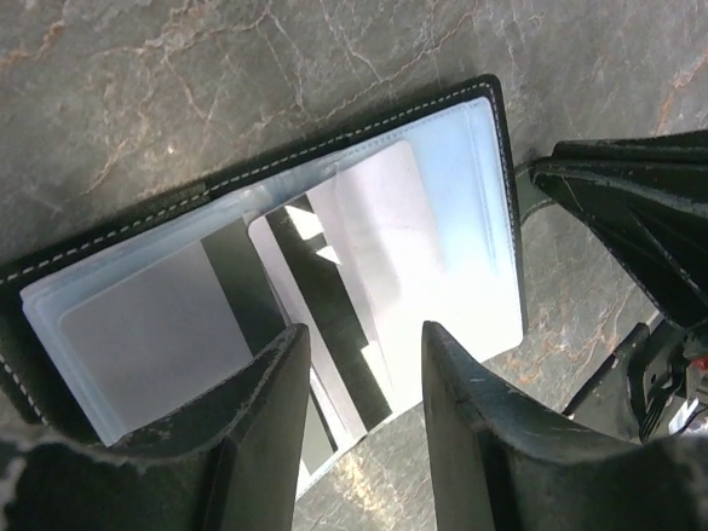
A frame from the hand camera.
how far is it pixel (502, 456) to pixel (264, 230)
(in m) Digits only. 0.093
Depth ordering question: pixel (264, 230) in front of pixel (614, 171) relative to the camera? Yes.
Guess how far pixel (384, 26) is from the lens. (in m) Digits only. 0.153
Can you tell how far pixel (502, 456) is from the camera? (in m) Digits only. 0.061
What distance separates pixel (384, 26) from pixel (229, 257)? (in m) Digits only. 0.082
pixel (229, 257) or pixel (542, 157) nearer to camera pixel (229, 257)
At what distance from the camera does pixel (419, 149) appear? (in m) Digits only. 0.160
Estimate how far pixel (419, 149) lies from pixel (542, 157) in the physical scene. (in m) Digits only. 0.070
